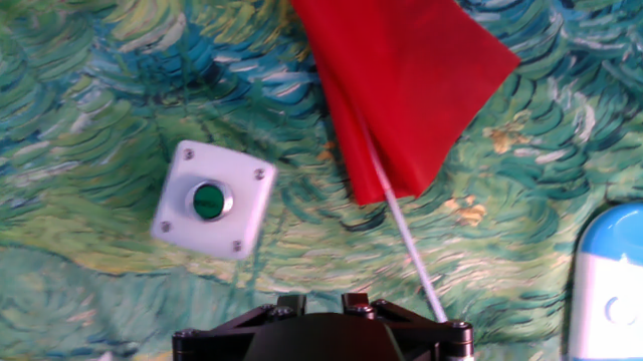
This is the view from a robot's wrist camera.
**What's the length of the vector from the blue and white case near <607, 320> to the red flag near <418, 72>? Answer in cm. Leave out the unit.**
26.7

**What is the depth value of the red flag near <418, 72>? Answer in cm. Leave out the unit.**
39.5

